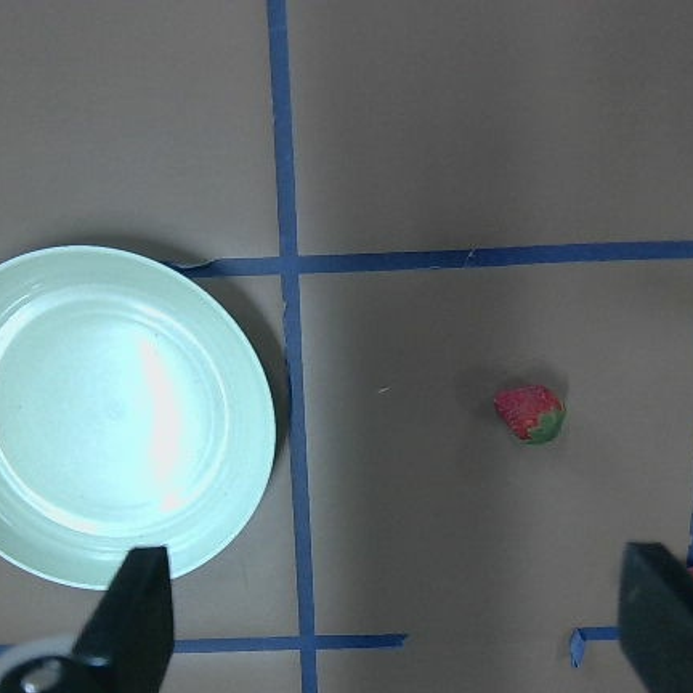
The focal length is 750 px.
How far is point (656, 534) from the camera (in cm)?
44.7
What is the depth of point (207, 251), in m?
0.409
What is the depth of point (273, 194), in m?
0.401
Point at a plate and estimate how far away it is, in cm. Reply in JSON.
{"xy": [97, 409], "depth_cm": 42.8}
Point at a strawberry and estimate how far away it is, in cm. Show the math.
Position in the image: (531, 409)
Edge pixels: (513, 388), (553, 437)
Apparent span = sqrt((553 - 513)^2 + (437 - 388)^2) = 63 px
Actual span: about 3.4 cm
Distance = focal length * actual span / apparent span = 750 * 3.4 / 63 = 40.5 cm
